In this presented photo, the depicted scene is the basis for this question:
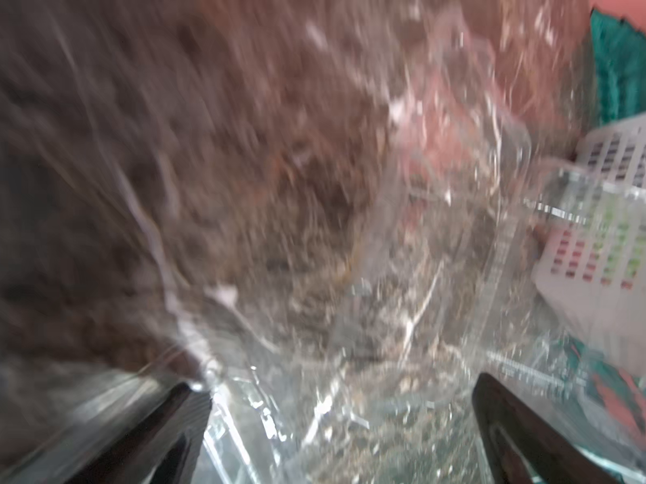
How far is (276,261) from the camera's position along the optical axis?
0.109m

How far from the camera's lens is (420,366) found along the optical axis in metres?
0.191

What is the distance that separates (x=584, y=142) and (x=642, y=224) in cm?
12.5

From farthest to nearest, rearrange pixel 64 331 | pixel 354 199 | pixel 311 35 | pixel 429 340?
pixel 429 340
pixel 354 199
pixel 311 35
pixel 64 331

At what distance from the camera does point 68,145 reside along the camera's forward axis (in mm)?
69

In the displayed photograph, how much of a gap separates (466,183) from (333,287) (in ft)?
0.396

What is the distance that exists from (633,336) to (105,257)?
0.358m

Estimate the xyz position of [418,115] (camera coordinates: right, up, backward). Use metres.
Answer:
(0.051, 0.063, -0.139)

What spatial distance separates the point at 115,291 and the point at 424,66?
0.515 ft

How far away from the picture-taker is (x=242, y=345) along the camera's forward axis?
0.107 metres

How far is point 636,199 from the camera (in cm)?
24.1

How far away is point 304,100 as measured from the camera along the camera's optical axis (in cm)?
10.2

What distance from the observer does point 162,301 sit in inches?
3.48

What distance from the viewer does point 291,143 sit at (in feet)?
0.336

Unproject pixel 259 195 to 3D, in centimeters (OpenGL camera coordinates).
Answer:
(-2.3, 1.6, -9.9)

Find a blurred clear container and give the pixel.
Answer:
(334, 335)

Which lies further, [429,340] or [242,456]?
[429,340]
